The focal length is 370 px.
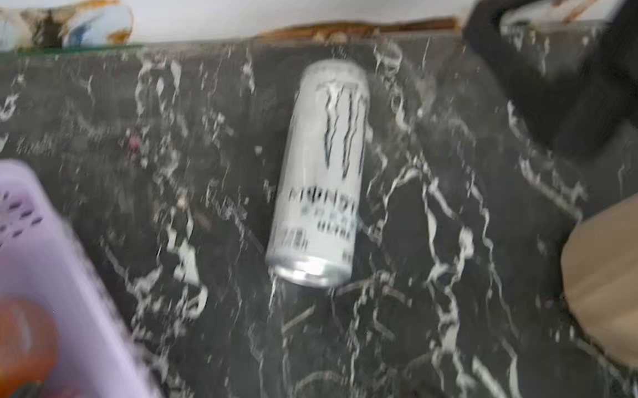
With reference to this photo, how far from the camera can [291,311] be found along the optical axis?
27.5 cm

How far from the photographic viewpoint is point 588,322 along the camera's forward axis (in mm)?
321

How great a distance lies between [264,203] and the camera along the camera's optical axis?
29.3 cm

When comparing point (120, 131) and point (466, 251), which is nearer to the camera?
point (120, 131)

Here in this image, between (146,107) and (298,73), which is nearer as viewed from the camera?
(146,107)

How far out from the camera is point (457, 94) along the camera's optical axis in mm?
374

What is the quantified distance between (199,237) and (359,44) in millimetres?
226

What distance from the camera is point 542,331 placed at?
326 mm

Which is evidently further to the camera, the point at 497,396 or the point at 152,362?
the point at 497,396

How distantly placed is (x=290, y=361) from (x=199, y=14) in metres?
0.28

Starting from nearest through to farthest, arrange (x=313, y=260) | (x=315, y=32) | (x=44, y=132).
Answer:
(x=313, y=260)
(x=44, y=132)
(x=315, y=32)

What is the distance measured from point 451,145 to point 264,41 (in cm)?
18.8

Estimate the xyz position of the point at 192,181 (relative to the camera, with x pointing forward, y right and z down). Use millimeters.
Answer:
(281, -102, -13)

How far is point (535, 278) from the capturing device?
338mm

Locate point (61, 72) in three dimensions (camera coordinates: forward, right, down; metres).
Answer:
(0.273, -0.219, -0.102)

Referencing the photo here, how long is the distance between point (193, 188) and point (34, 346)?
0.14 meters

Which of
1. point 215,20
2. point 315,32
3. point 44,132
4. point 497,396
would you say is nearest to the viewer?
point 44,132

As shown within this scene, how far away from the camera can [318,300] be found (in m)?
0.28

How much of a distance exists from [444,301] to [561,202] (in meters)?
0.14

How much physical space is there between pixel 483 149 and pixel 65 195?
0.35 metres

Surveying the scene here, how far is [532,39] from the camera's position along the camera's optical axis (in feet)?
1.37

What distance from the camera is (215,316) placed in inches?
10.14

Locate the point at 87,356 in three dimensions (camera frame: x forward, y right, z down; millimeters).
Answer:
(221, -153, 99)
